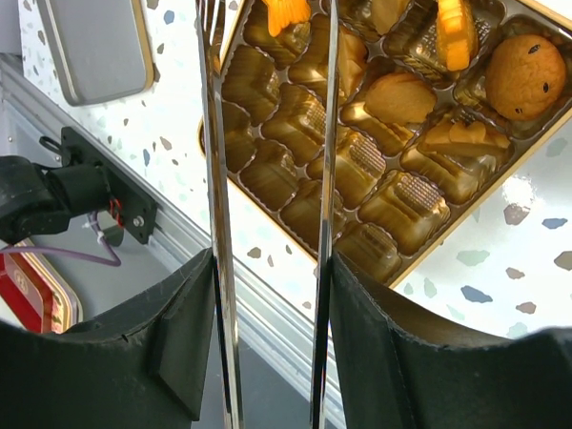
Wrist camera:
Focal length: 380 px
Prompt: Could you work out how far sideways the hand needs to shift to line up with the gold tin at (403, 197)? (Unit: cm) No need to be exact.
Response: Right 9 centimetres.

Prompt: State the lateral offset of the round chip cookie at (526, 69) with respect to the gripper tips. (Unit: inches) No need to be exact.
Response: Right 5 inches.

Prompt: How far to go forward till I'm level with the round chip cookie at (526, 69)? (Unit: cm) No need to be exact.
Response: 8 centimetres.

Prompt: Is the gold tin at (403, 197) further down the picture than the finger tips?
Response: No.

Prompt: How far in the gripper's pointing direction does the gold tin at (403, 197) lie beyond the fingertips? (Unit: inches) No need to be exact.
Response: 4 inches.

